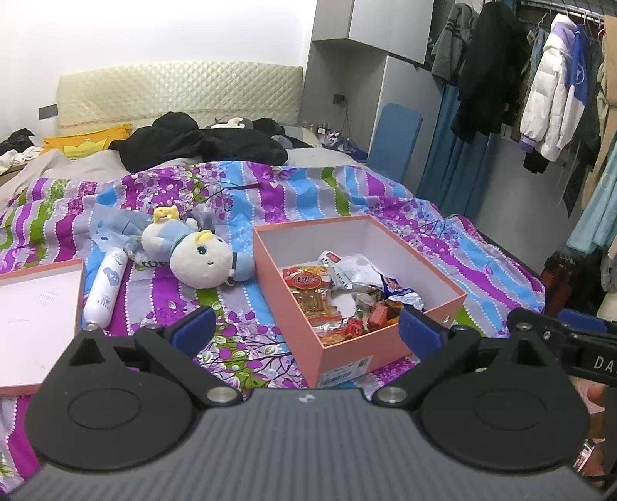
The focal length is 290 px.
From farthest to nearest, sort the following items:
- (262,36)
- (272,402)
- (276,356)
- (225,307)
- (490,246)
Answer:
(262,36) → (490,246) → (225,307) → (276,356) → (272,402)

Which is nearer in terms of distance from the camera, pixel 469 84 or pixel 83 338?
pixel 83 338

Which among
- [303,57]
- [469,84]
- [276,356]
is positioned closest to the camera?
[276,356]

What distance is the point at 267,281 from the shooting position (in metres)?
0.55

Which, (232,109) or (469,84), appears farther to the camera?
(232,109)

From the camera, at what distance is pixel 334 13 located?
5.055 ft

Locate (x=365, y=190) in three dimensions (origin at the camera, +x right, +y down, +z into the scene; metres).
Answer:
(0.210, -0.192, 1.044)

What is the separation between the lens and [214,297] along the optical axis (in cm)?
56.4

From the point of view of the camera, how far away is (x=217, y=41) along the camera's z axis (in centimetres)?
161.4

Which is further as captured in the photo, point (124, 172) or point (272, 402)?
point (124, 172)

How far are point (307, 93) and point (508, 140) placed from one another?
171.0 centimetres

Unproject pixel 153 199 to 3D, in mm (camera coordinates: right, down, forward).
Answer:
(-423, -116, 700)

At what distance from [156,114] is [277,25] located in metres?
1.12

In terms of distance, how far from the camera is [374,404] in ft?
0.19

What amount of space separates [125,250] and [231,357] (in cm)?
36.6

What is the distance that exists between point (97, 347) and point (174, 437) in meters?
0.05

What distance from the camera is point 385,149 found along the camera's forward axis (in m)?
1.97

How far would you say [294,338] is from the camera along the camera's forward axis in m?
0.45

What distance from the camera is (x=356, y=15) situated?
1.44 meters

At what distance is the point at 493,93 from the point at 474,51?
0.813 ft

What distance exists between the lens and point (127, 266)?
587 mm

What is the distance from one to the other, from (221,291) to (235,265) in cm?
6.4

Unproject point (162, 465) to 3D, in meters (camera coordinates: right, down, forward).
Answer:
(-0.026, 0.040, 0.035)
